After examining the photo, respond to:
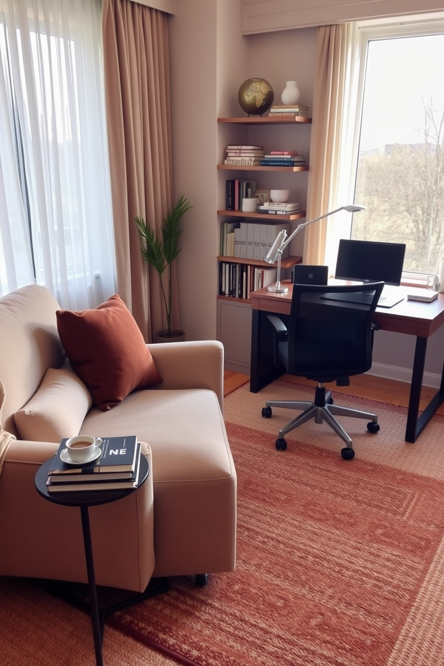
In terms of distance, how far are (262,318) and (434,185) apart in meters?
1.31

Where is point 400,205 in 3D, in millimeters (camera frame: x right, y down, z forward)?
(1119, -797, 3430)

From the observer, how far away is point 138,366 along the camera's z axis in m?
2.26

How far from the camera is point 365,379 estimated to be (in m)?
3.68

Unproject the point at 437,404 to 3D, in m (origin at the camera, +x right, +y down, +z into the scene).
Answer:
(1.27, 0.42, 3.23)

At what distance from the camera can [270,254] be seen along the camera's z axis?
3084 millimetres

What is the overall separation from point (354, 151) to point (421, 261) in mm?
816

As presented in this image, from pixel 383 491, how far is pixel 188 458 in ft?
3.61

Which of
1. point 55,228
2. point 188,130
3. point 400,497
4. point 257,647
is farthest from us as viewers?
point 188,130

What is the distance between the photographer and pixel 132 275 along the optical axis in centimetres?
346

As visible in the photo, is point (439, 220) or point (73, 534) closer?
point (73, 534)

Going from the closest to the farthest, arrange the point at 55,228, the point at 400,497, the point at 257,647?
1. the point at 257,647
2. the point at 400,497
3. the point at 55,228

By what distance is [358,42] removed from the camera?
3.27 meters

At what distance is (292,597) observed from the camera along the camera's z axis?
1.83m

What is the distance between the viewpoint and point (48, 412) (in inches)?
70.7

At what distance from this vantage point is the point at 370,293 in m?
2.53

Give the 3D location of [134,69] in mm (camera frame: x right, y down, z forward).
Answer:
(-504, -1525, 3172)

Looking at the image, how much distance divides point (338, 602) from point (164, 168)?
2.75 m

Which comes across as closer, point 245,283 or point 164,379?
point 164,379

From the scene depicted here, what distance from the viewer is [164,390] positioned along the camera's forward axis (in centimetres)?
240

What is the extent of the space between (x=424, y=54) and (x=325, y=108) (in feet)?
2.07

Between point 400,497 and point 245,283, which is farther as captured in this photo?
point 245,283

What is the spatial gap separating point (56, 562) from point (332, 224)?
2.59 metres
